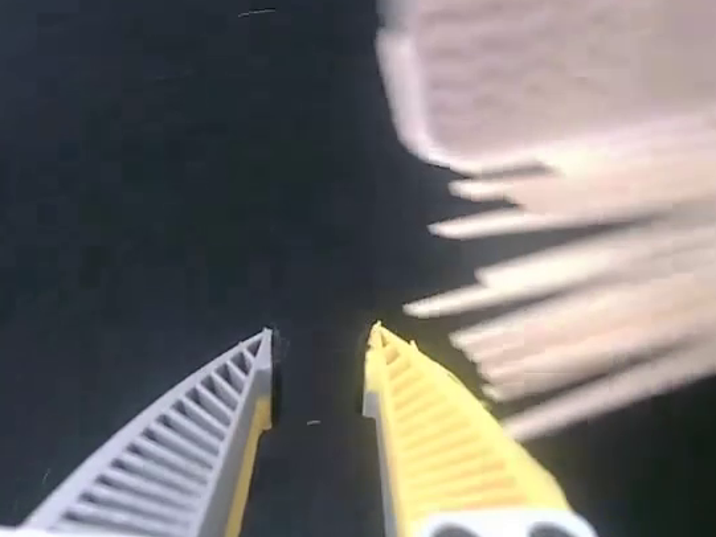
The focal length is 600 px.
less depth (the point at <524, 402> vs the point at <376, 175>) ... the point at <524, 402>
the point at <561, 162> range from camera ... 9 inches
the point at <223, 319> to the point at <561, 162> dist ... 6 inches
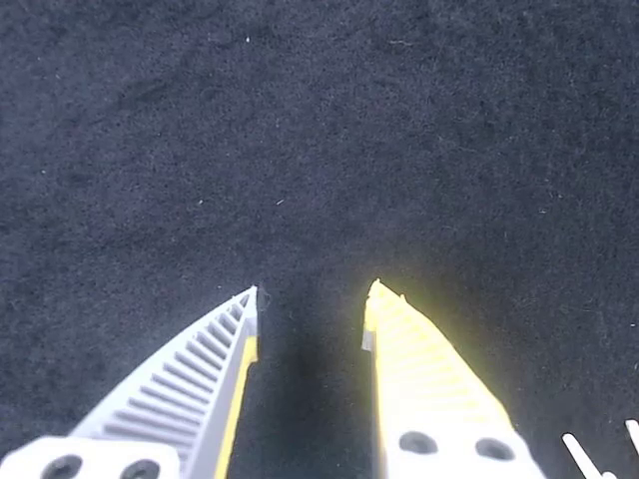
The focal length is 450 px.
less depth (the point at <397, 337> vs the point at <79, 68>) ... the point at <397, 337>
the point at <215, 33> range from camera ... 6 inches
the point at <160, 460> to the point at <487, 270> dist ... 5 inches
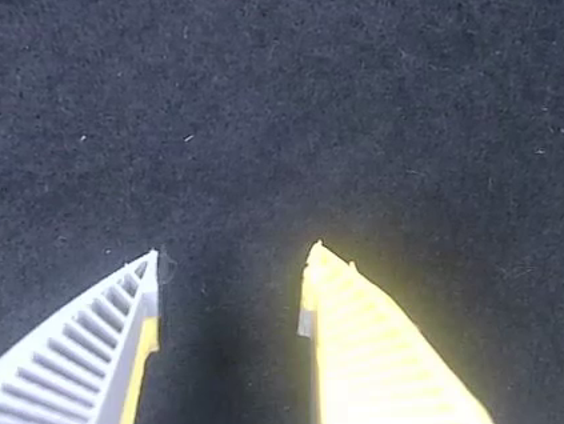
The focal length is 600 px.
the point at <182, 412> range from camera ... 6 inches
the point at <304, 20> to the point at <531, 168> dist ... 3 inches
